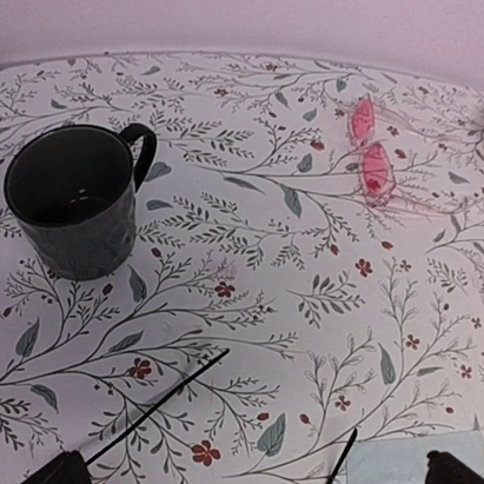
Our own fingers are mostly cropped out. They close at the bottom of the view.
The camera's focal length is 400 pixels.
the cloth @ (386,468) left-right relation to gripper: right
sideways offset of the dark mug from fingertips: left by 5.6 in
end effector approach distance the dark mug: 9.1 in
EE-frame vertical error the dark mug: up by 1.3 in
